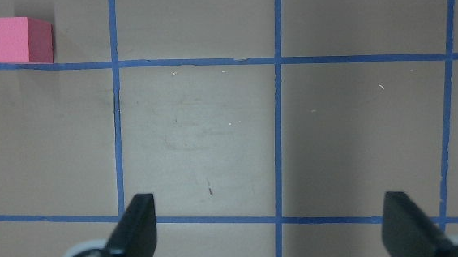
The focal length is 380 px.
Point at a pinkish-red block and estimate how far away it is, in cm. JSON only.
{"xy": [16, 39], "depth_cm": 50.6}
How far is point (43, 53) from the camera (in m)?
0.541
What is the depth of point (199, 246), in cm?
58.1
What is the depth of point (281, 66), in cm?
54.8
